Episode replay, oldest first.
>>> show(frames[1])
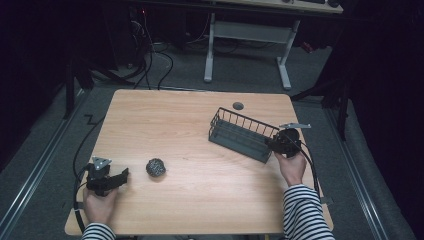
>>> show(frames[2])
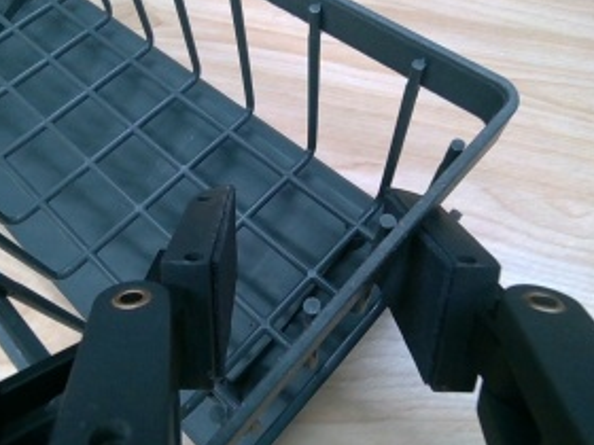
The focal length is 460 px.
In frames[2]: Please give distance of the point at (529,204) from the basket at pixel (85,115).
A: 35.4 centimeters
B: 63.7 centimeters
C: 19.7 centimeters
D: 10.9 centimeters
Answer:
C
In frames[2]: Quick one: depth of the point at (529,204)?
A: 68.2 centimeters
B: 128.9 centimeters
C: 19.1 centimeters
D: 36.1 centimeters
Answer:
C
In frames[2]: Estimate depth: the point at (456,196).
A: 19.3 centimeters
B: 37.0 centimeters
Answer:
A
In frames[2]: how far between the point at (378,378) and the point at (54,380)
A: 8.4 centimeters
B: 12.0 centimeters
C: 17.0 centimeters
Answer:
B
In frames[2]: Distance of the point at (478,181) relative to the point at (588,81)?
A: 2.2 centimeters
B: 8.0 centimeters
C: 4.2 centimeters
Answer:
B
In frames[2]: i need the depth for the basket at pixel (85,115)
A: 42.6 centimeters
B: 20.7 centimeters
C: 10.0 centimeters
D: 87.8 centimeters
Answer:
B
